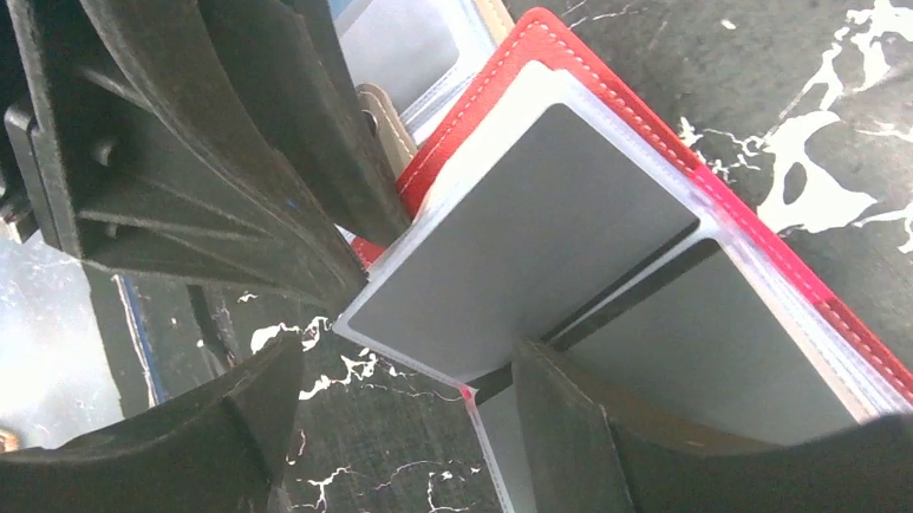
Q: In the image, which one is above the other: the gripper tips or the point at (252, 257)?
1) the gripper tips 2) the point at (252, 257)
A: 2)
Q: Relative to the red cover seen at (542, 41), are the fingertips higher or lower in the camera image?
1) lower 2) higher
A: 1)
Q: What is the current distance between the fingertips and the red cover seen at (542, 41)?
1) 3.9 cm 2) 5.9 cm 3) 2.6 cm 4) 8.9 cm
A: 4)
